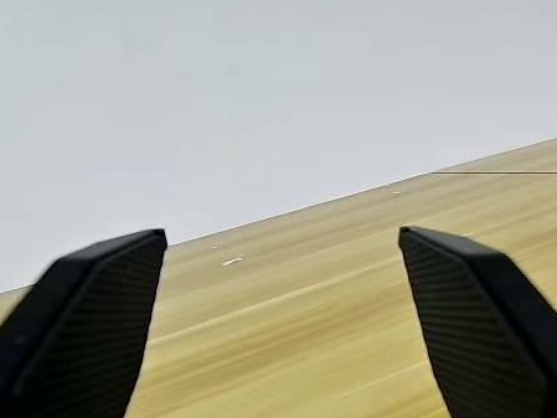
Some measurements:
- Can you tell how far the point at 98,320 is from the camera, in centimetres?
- 6.3 cm, roughly.
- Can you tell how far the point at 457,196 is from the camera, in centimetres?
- 58.4 cm, roughly.
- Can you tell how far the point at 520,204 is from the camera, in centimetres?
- 50.5 cm, roughly.
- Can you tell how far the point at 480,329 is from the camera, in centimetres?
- 6.6 cm, roughly.
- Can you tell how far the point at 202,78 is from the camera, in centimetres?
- 54.0 cm, roughly.
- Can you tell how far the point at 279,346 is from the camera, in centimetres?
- 30.5 cm, roughly.
